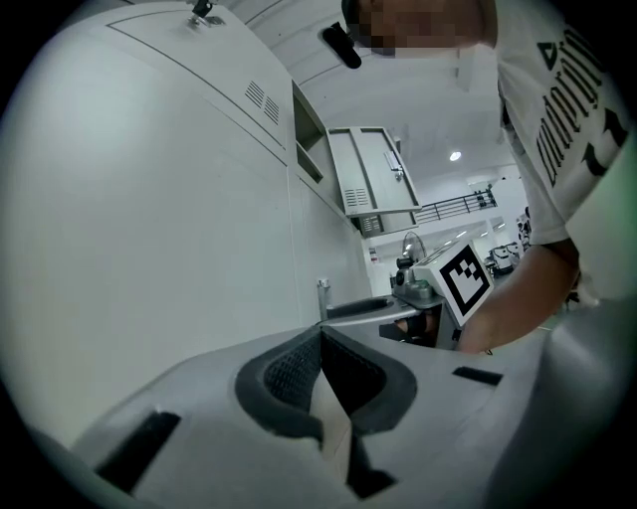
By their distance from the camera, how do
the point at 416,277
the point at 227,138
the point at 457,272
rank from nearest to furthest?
the point at 227,138 < the point at 457,272 < the point at 416,277

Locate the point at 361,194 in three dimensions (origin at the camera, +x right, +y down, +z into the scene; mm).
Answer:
(141, -185, 458)

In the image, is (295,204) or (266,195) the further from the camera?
(295,204)

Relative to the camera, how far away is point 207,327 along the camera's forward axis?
0.219 feet

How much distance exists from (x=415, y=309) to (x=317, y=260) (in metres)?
0.132

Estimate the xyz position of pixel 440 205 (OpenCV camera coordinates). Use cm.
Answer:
(522.3, -197.9, 523.9)

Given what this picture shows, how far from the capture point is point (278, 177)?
0.523 ft

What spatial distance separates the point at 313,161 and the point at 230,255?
461mm

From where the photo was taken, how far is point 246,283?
0.322ft

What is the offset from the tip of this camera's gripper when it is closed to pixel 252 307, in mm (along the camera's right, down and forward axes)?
(-55, -13, -12)

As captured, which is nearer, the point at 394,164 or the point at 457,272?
the point at 457,272

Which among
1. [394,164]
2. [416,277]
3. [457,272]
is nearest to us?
[457,272]

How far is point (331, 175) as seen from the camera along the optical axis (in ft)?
1.619

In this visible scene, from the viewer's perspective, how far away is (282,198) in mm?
159

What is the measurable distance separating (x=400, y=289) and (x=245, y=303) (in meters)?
0.183

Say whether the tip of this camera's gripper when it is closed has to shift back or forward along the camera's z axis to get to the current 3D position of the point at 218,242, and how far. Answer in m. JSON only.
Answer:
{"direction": "back", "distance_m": 0.025}

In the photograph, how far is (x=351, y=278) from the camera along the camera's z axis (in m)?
0.327

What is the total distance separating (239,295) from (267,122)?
0.212 m

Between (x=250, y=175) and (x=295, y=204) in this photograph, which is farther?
(x=295, y=204)

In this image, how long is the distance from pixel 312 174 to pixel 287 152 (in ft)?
1.083

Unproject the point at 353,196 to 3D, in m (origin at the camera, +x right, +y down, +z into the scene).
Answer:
(0.114, -0.177, 0.459)

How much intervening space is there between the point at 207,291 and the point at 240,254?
3.5 centimetres

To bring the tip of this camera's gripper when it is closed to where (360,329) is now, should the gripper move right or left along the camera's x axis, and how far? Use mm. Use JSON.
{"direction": "right", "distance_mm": 35}

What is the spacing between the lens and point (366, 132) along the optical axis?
52.2cm

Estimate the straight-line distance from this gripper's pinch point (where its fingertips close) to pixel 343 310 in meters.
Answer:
0.087

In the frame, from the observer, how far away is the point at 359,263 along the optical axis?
42.6 centimetres

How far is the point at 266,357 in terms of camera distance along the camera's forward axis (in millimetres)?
60
